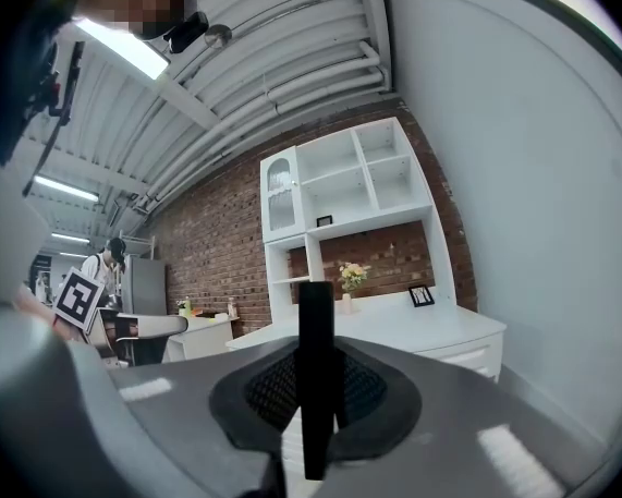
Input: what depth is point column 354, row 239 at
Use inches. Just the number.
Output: 44.5
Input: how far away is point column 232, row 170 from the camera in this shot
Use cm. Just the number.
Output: 173.4
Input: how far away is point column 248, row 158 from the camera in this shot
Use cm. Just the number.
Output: 166.7
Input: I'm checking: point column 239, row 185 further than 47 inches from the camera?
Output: yes
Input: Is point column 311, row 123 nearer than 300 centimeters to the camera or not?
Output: yes
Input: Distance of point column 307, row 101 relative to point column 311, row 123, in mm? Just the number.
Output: 265
